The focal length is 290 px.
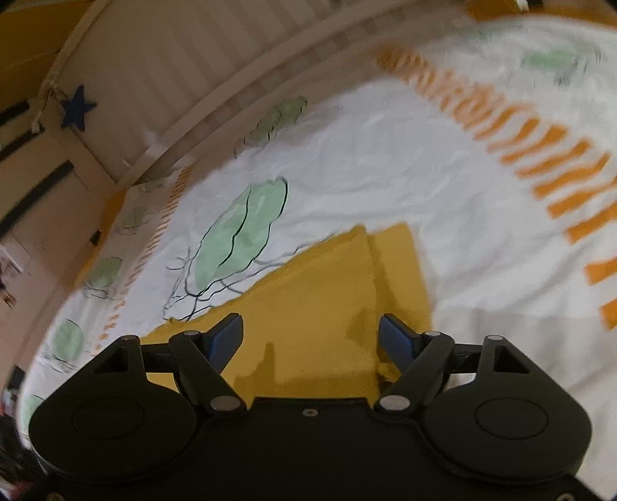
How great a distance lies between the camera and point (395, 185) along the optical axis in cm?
28.3

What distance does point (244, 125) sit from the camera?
38.73 inches

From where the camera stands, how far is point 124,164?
116.6 centimetres

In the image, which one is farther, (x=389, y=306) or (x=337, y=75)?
(x=337, y=75)

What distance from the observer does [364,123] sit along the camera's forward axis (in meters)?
0.453

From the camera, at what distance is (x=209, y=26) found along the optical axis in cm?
78.9

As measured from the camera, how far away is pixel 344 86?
2.333ft

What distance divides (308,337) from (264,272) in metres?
0.130

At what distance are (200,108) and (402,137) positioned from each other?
37.29 inches

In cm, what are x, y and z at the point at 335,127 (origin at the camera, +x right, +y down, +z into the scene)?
(4.6, -24.5, 52.2)

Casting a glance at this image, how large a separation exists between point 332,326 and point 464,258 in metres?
0.104

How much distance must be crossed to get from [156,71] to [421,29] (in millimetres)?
1033

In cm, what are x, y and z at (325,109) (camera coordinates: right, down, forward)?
(3.6, -36.2, 66.0)

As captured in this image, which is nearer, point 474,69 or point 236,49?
point 474,69

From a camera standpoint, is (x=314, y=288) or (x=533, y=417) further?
(x=314, y=288)

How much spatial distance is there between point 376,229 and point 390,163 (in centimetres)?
10.9

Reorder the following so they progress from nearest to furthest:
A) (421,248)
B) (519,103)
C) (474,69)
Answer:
(421,248) → (519,103) → (474,69)

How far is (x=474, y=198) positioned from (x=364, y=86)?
576 millimetres

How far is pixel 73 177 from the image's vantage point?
1.002 meters

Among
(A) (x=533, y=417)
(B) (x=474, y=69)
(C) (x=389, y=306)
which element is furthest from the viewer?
(B) (x=474, y=69)

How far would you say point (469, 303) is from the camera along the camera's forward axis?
0.511ft

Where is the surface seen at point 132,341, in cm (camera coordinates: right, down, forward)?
(-6.0, 2.9, 8.0)

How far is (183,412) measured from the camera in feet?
0.164
